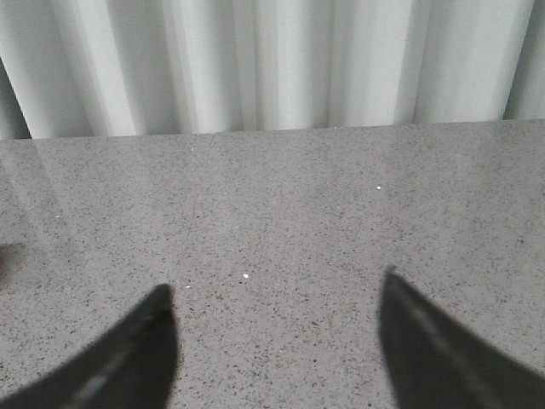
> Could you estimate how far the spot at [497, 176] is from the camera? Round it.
The camera is 20 inches from the spot at [497, 176].
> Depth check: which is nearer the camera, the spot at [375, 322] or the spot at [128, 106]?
That would be the spot at [375, 322].
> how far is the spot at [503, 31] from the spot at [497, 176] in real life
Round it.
Around 9 inches, point to point.
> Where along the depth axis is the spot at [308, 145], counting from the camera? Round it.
It's 24 inches away.
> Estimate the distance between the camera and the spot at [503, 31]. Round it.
23 inches.
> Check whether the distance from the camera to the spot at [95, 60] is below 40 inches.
yes
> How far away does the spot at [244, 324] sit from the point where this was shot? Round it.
It's roughly 14 inches from the lens.
